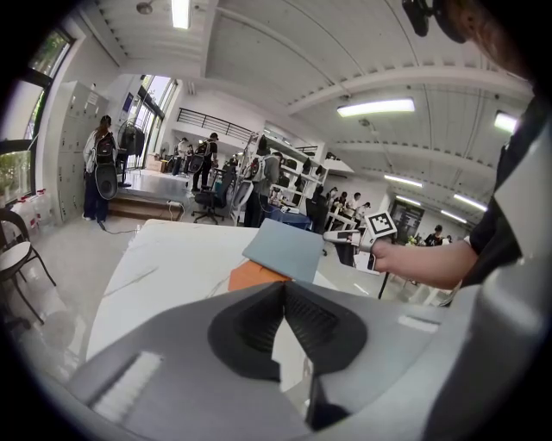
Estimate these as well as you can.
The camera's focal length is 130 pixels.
> Which is the more distant of the surface at 304,159 and the surface at 208,210?
1. the surface at 208,210 2. the surface at 304,159
2
> Which is the more distant of the surface at 373,226 and the surface at 256,189?
1. the surface at 373,226 2. the surface at 256,189
2
> Which is the more distant of the surface at 334,106 and the surface at 367,293?
1. the surface at 367,293 2. the surface at 334,106
2
